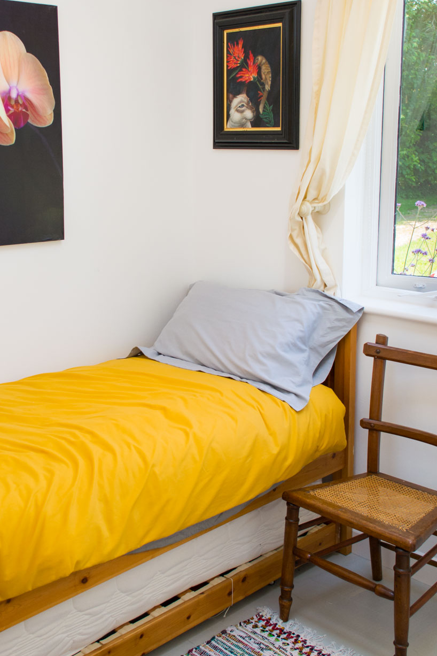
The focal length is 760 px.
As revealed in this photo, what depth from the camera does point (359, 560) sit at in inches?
117

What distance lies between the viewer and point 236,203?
3.28 metres

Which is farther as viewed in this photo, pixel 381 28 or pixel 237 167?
pixel 237 167

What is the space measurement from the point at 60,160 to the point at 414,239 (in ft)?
4.52

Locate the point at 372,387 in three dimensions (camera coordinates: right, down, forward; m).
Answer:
(0.55, 0.21, 2.73)

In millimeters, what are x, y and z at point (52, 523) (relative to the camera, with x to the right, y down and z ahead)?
(-420, 492, 1911)

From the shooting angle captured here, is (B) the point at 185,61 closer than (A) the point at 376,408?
No

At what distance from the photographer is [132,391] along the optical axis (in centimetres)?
262

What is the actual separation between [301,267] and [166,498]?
1.27m

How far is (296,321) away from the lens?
281 centimetres

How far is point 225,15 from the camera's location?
312 centimetres

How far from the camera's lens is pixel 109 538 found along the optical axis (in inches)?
80.2

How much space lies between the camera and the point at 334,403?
111 inches

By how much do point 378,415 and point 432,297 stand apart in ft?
1.64

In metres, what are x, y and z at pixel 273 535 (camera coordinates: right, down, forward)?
(0.19, 0.73, 2.69)

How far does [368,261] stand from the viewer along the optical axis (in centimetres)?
303

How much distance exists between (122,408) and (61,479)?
1.58ft

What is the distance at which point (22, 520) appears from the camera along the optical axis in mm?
1866

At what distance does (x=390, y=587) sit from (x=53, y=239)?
1760mm

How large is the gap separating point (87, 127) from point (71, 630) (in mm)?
1825
